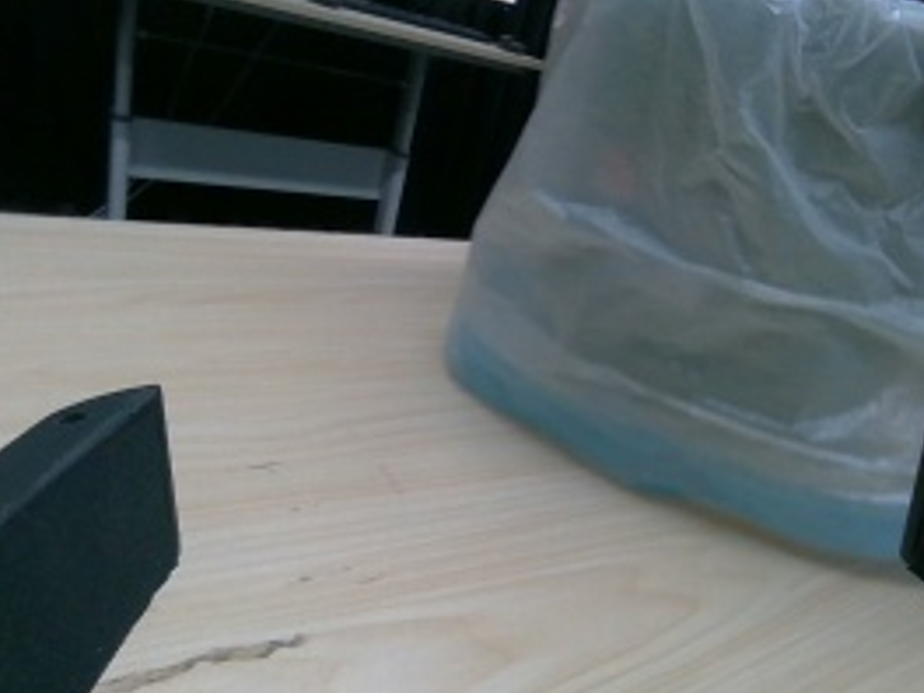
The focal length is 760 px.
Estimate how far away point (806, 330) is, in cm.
28.6
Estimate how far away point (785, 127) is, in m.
0.28
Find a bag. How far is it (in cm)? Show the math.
Pixel: (785, 246)
Edges: (749, 518), (918, 6)
Apparent size = √((918 − 749)² + (518 − 6)²) = 539 px
Real size ≈ 20.2 cm
Depth = focal length × real size ÷ apparent size = 760 × 20.2 ÷ 539 = 28.5 cm
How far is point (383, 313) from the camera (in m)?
0.43
